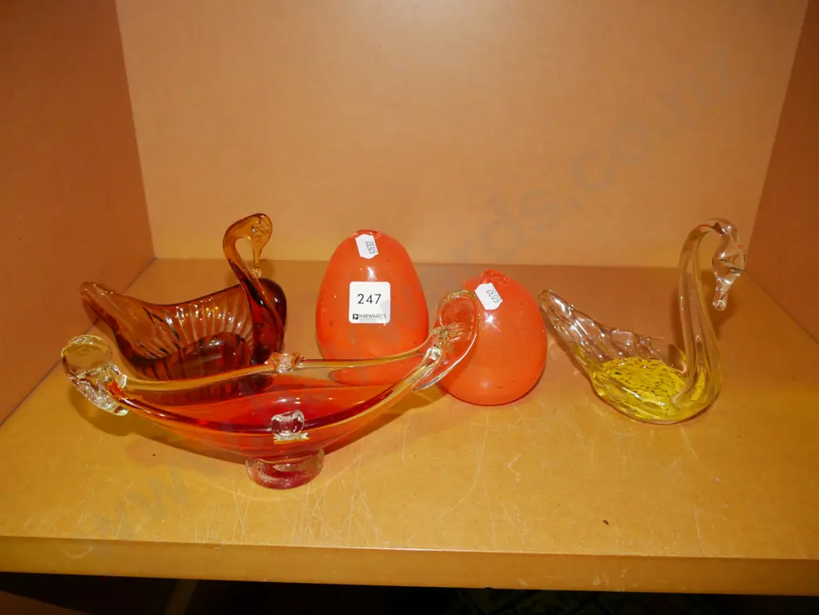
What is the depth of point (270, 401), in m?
0.473
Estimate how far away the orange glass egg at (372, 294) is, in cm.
65.8
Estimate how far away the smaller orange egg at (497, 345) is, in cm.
62.5
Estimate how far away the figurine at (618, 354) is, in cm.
60.0
